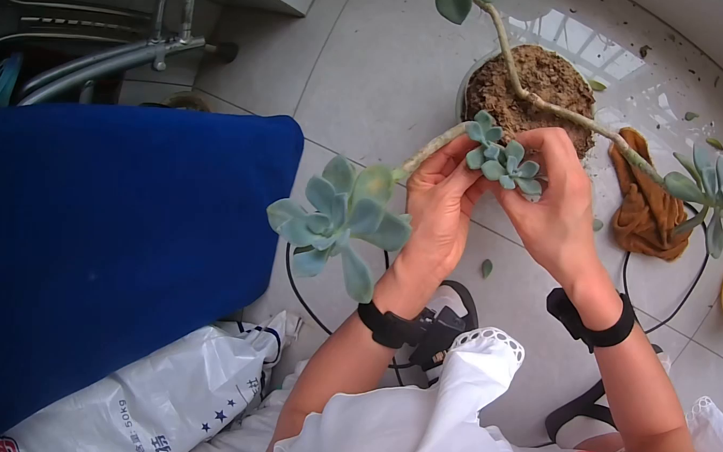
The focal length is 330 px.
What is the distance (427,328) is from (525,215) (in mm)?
150

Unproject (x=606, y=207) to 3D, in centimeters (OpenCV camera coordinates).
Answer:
(33.7, -2.8, 36.9)

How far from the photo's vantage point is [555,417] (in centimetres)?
43.7

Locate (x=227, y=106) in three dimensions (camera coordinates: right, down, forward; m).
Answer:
(-0.273, -0.228, 0.583)

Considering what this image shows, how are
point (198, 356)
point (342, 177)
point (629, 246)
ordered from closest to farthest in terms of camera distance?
1. point (342, 177)
2. point (629, 246)
3. point (198, 356)

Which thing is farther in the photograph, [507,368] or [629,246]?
[629,246]

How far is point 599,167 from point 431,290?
0.30m

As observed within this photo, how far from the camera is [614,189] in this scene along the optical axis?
359mm

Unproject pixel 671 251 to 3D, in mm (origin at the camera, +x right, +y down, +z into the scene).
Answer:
(433, 35, 314)

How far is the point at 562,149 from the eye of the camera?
0.23 m

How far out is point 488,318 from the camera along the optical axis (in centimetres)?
46.6

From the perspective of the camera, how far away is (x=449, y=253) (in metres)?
0.30

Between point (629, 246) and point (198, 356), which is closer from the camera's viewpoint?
point (629, 246)

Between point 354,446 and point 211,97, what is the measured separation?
65.9 cm

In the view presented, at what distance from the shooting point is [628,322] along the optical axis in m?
0.22

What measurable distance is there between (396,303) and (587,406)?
0.39 m

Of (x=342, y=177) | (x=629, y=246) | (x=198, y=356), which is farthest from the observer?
(x=198, y=356)

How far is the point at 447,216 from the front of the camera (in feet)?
0.94

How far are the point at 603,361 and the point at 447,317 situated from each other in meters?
0.17

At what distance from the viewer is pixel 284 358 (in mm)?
633

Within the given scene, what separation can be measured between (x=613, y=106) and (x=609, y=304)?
5.336 ft

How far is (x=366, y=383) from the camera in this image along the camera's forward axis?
1.016 ft
